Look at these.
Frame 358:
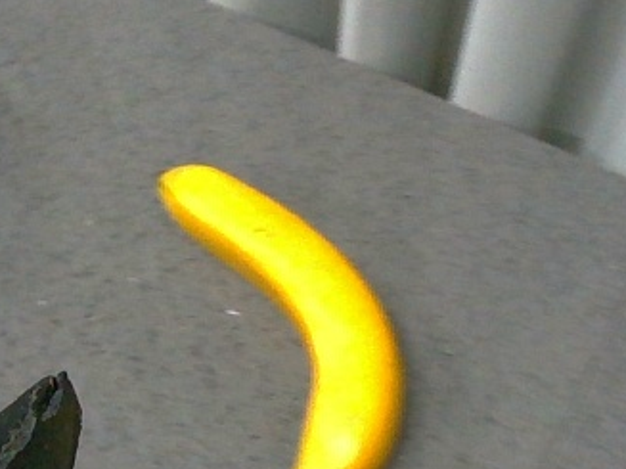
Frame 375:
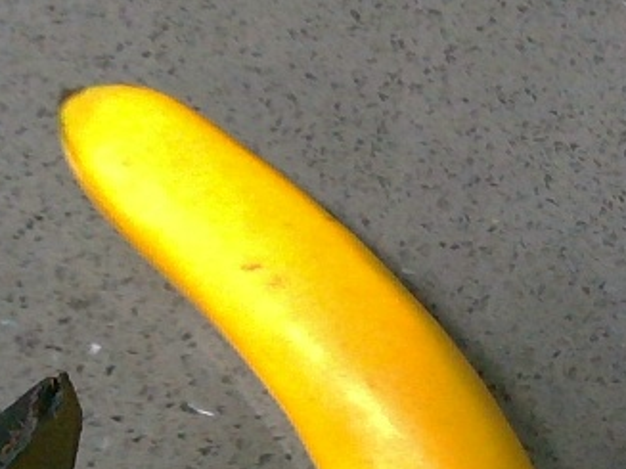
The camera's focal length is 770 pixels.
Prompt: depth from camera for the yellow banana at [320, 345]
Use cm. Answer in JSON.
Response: {"result_cm": 14}

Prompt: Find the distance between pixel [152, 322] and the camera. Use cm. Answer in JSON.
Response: {"result_cm": 18}

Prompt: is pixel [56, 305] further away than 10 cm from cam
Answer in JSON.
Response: {"result": true}

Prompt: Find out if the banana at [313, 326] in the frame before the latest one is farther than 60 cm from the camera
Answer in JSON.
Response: {"result": false}

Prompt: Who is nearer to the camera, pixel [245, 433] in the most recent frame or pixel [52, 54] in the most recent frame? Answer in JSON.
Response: {"result": "pixel [245, 433] in the most recent frame"}

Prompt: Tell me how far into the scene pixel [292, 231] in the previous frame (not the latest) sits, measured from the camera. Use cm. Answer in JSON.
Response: {"result_cm": 34}

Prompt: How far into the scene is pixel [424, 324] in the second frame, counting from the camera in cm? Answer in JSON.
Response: {"result_cm": 15}

